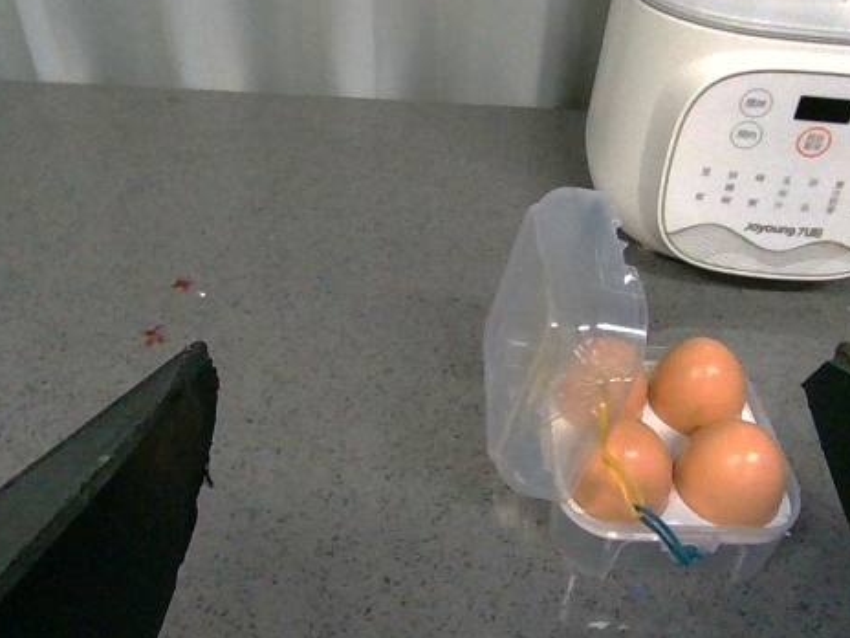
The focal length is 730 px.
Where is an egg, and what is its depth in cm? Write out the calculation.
Location: (731, 466)
Edges: (675, 473), (786, 473)
Size in the image = 786 - 675 = 111 px
Real size ≈ 4.3 cm
Depth = focal length · real size / size in the image = 730 · 4.3 / 111 = 28.3 cm
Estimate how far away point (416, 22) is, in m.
0.66
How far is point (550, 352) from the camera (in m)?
0.23
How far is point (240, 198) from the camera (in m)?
0.54
